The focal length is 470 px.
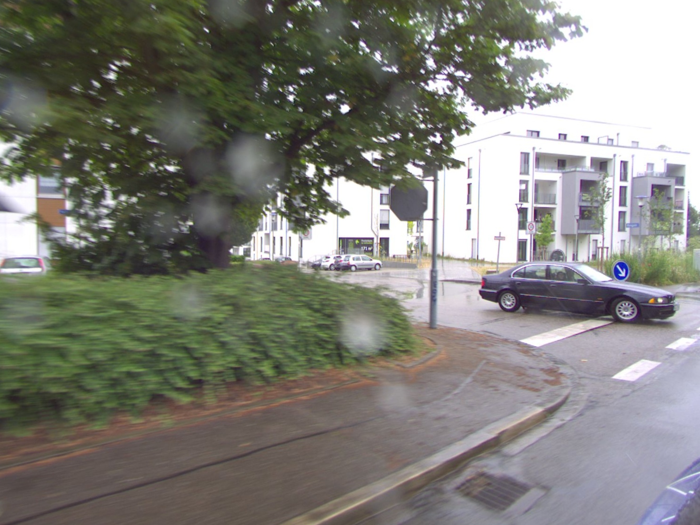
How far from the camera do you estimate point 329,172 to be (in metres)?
7.89

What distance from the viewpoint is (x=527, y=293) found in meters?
13.3

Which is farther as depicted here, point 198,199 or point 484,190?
point 484,190

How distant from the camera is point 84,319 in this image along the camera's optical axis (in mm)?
3515

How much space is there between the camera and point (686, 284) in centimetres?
2320

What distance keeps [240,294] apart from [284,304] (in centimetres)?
73

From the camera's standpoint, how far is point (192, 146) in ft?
24.6

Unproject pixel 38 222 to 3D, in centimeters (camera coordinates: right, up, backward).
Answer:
(-550, 69, -777)

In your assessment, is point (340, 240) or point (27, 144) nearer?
point (27, 144)

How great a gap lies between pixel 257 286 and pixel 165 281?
150 inches

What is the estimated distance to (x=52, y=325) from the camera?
131 inches

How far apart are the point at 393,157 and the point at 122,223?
3.97 metres

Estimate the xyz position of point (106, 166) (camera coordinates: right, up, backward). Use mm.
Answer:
(-4839, 1829, -8823)

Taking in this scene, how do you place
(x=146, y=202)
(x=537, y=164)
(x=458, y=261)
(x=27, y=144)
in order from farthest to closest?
1. (x=458, y=261)
2. (x=537, y=164)
3. (x=27, y=144)
4. (x=146, y=202)

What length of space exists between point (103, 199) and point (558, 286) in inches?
436

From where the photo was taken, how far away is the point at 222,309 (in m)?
4.20

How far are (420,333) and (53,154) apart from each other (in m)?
7.12

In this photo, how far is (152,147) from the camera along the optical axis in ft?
26.8

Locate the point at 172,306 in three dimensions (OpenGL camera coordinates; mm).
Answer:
(-1547, -369, -3946)

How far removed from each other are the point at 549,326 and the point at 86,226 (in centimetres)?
954

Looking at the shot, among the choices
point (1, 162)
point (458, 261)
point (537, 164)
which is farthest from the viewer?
point (458, 261)

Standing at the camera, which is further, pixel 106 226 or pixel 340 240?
pixel 340 240

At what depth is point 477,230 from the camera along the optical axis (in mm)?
54887
